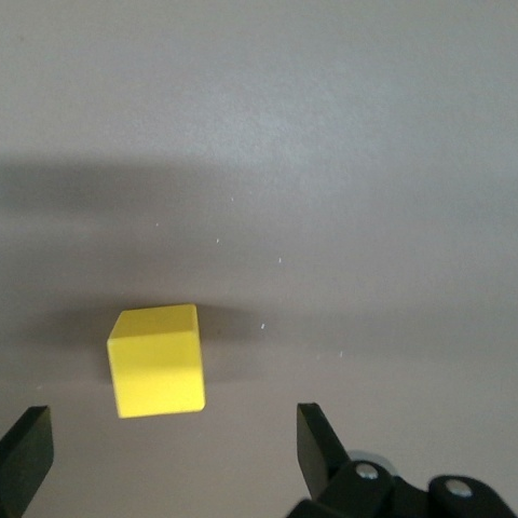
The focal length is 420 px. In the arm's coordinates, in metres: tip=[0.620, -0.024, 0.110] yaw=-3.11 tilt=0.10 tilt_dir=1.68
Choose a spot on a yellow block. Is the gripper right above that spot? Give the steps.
Yellow block: at (154, 356)
Spot straight below the gripper: (180, 347)
Gap right in the image: about -0.013 m
Gap up in the image: about -0.005 m
Image right, in the arm's axes = (cos(yaw), sin(yaw)) = (cos(-3.11), sin(-3.11)) = (-1.000, -0.032)
Image up, in the arm's axes = (-sin(yaw), cos(yaw)) = (0.032, -1.000)
Move = gap right * image right + gap up * image up = -0.013 * (-1.000, -0.032) + (-0.005) * (0.032, -1.000) = (0.013, 0.005) m
Target = tip + move = (0.620, -0.024) + (0.013, 0.005) = (0.633, -0.019) m
Length of the move = sqrt(0.013^2 + 0.005^2) = 0.014 m
Lined up (within 0.02 m)? 0.014 < 0.02, so yes
